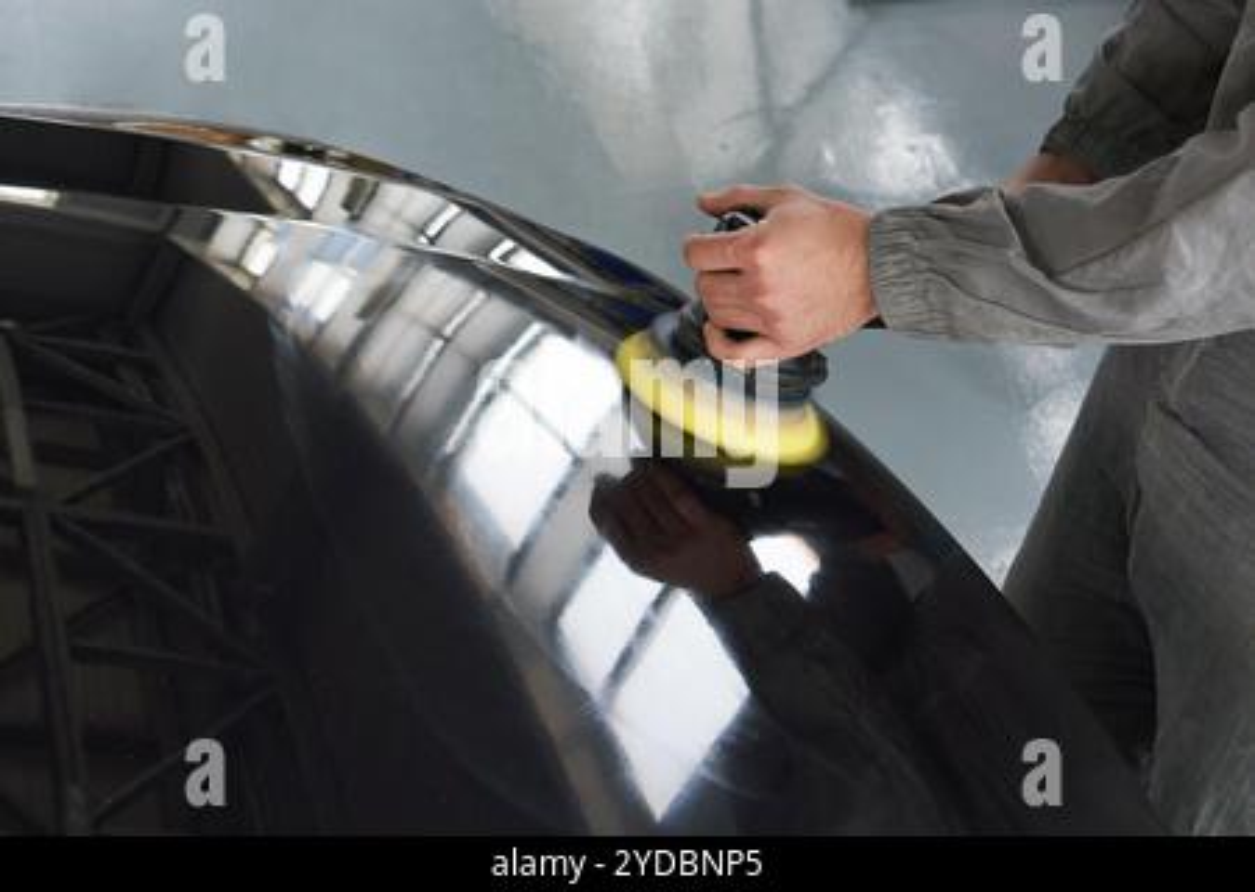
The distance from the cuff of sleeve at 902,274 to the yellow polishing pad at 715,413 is 0.5 feet.
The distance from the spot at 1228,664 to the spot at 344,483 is 2.1 feet.
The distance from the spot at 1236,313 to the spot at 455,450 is 1.7 feet.
